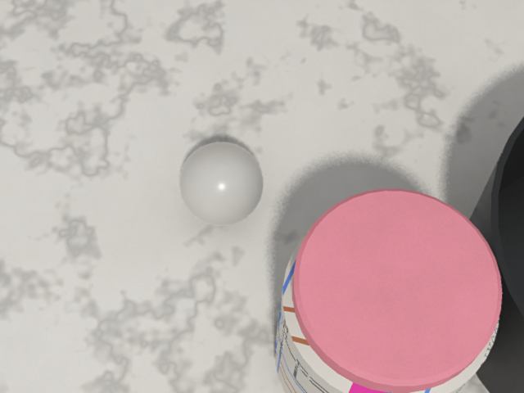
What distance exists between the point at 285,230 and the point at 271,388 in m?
0.084

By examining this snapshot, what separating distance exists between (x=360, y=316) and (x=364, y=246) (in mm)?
29

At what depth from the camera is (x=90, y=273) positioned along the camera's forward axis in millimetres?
489

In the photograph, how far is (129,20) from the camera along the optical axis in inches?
21.80

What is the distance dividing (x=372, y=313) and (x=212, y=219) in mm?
132

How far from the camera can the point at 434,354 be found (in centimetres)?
36.1

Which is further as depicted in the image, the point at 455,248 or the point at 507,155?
the point at 507,155

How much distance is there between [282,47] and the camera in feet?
1.799

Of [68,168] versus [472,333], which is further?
[68,168]

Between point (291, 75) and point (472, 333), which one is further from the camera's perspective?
point (291, 75)

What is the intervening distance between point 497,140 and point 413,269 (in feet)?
0.581

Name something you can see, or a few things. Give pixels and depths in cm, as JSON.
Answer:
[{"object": "jar", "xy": [387, 299], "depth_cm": 37.0}]

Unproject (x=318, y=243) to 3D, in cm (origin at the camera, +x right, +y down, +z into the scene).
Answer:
(2.3, 1.9, 37.9)

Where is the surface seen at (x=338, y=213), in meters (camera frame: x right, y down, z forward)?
(0.031, 0.007, 0.385)

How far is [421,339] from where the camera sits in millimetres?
364

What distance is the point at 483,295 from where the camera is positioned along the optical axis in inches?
14.62

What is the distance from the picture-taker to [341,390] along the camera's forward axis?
0.375m

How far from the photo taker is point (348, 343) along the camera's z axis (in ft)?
1.189
